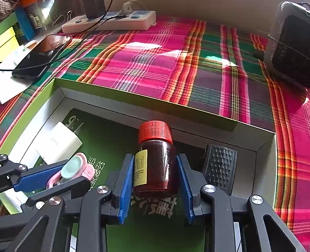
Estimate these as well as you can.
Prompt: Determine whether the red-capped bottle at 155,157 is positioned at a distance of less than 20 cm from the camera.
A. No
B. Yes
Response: B

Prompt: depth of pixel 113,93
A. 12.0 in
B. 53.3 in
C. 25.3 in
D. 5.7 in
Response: D

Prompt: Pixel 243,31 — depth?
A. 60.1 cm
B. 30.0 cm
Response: B

